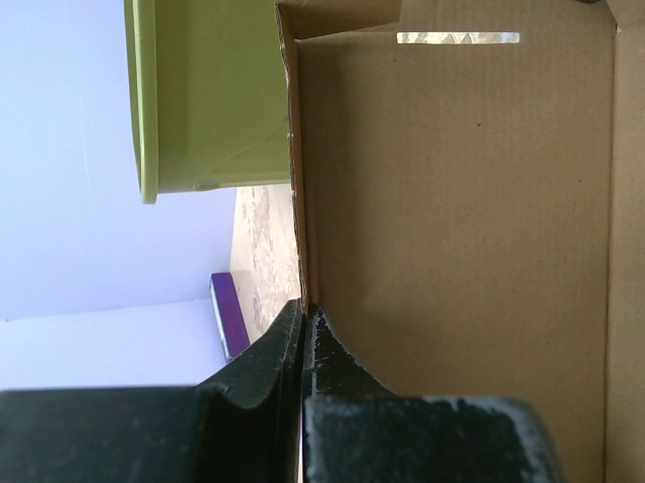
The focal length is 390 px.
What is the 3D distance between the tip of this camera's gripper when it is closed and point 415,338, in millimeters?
45

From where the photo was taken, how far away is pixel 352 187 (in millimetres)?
151

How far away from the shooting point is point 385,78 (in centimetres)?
14.9

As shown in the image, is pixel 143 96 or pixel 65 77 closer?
pixel 143 96

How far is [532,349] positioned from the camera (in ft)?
0.527

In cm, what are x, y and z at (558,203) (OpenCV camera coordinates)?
(9.2, -1.6, 15.6)

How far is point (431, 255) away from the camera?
0.154m

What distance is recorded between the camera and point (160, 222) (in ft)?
2.253

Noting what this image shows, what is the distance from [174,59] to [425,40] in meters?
0.177

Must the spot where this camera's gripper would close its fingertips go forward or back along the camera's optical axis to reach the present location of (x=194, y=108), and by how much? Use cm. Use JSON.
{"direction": "forward", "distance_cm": 12.7}

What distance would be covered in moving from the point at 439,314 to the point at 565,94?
0.326 ft

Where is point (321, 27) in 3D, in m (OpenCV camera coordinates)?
(-0.003, -0.081, 0.145)

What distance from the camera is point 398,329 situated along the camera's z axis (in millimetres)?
155

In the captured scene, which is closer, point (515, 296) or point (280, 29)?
point (280, 29)

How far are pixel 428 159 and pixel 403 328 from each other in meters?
0.067

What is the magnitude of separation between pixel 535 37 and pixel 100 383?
73.1 cm

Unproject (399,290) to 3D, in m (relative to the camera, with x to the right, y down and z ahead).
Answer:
(0.028, 0.018, 0.154)

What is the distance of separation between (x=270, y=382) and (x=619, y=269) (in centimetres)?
15.3

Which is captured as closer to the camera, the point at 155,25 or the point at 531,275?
the point at 531,275

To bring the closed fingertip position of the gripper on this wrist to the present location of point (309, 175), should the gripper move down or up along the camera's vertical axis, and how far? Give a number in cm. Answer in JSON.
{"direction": "up", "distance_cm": 5.1}

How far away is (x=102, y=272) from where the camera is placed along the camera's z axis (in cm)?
69.8

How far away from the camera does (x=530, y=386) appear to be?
0.163m

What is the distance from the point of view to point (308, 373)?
3.26 inches

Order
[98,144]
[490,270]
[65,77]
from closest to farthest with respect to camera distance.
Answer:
[490,270]
[65,77]
[98,144]

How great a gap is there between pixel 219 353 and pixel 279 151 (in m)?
0.518

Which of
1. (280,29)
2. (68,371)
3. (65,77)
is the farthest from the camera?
(68,371)

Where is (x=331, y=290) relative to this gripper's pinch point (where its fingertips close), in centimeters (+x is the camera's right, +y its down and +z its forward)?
(0.9, -0.7, 0.4)
